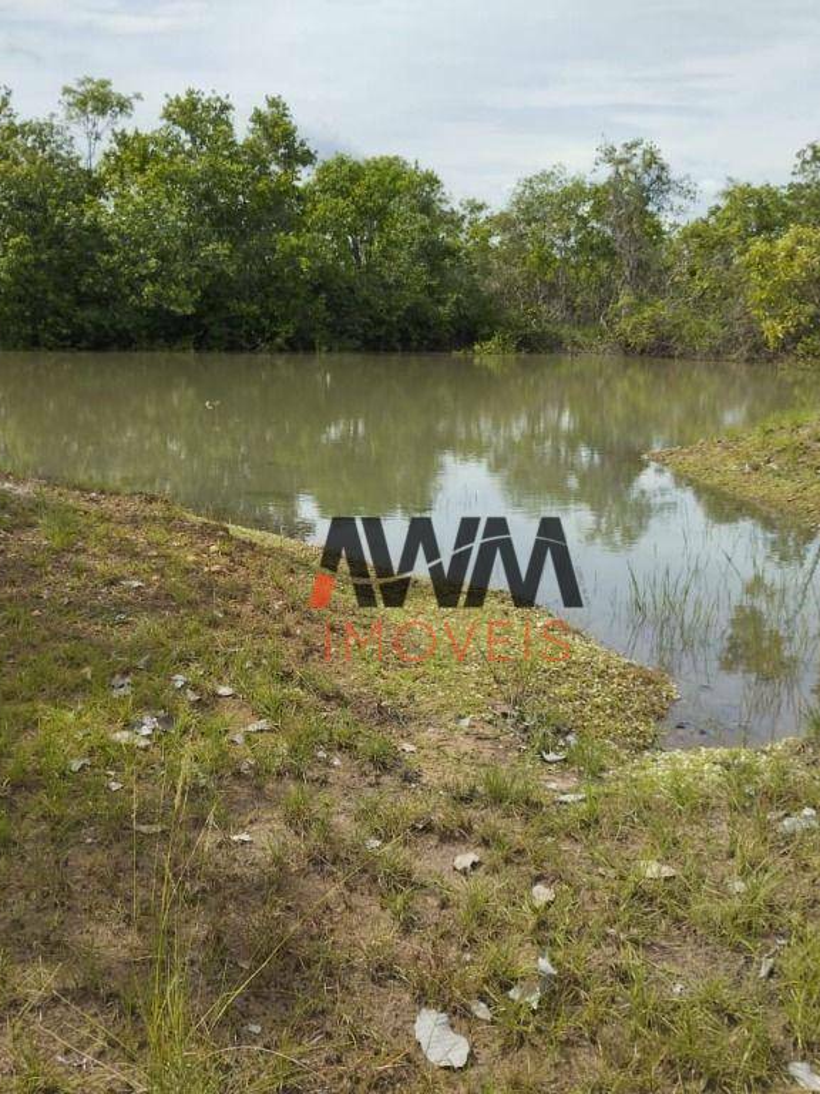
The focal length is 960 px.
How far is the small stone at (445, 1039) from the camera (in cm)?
270.1
